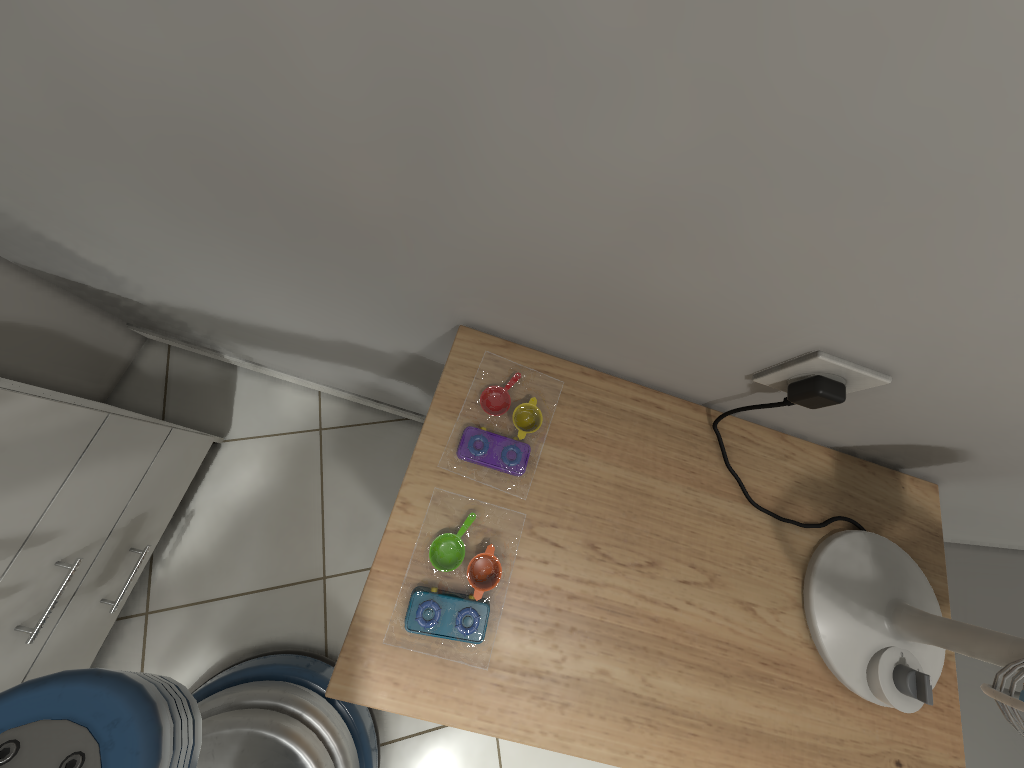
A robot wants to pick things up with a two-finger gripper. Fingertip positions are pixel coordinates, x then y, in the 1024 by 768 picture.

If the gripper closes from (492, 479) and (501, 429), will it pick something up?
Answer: Yes

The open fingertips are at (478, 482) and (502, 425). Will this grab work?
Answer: Yes

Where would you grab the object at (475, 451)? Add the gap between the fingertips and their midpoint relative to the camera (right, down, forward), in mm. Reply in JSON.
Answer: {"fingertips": [[487, 480], [504, 426]], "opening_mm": 73, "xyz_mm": [-20, 89, 470]}

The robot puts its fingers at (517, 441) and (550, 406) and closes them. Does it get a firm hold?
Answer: No

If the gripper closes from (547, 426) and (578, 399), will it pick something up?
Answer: No

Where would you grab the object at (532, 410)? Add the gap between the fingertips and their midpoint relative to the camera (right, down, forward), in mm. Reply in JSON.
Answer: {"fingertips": [[513, 402], [545, 427]], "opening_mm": 55, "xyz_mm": [23, 42, 492]}

